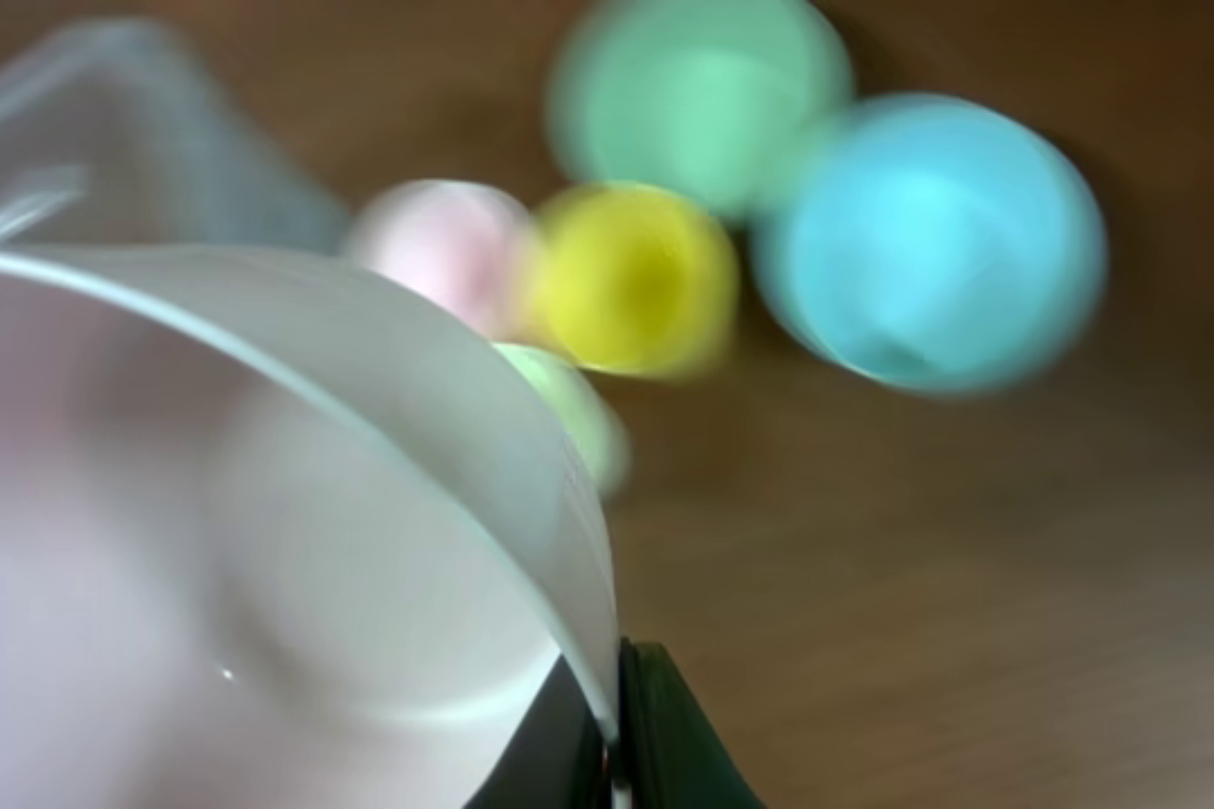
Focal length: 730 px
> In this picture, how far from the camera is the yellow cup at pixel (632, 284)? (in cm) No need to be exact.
Looks like 31 centimeters.
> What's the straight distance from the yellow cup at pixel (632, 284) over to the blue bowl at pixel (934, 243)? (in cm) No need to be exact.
I get 14 centimeters.
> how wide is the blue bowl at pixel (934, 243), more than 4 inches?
yes
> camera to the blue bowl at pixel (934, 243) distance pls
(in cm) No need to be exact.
Around 34 centimeters.
